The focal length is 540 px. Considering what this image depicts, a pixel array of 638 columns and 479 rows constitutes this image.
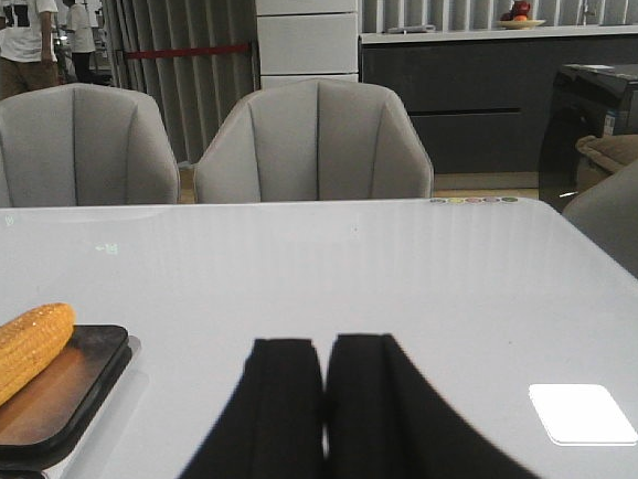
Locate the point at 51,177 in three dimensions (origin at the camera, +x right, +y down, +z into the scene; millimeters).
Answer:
(-574, -134, 1163)

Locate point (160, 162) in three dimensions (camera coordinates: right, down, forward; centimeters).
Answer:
(-31.4, -15.2, 107.3)

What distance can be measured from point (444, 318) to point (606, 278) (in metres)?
0.204

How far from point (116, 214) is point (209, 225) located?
17.2 centimetres

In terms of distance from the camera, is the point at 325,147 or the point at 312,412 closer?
the point at 312,412

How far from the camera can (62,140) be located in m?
1.165

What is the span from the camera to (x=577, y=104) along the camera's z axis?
6.127 feet

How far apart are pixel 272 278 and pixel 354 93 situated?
63.1 cm

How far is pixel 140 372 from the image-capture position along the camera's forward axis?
0.458m

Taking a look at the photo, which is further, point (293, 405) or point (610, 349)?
point (610, 349)

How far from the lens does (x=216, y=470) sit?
0.078 meters

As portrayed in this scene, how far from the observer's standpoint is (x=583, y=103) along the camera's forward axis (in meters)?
1.833

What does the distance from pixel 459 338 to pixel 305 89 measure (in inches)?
31.32

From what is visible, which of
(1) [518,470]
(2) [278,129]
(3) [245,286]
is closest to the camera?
(1) [518,470]

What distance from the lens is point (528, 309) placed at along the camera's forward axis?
54.4 centimetres

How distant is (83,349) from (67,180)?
86.0cm

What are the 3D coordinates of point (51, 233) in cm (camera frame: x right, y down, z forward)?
(-38.8, -0.9, 78.8)

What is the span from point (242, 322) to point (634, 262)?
54.8cm

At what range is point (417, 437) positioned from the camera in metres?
0.085

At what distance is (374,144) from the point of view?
1103mm

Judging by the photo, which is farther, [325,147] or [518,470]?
[325,147]

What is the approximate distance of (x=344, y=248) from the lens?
2.294 ft

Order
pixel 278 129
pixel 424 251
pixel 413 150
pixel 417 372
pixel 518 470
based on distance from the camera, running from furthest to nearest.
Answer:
pixel 278 129
pixel 413 150
pixel 424 251
pixel 417 372
pixel 518 470
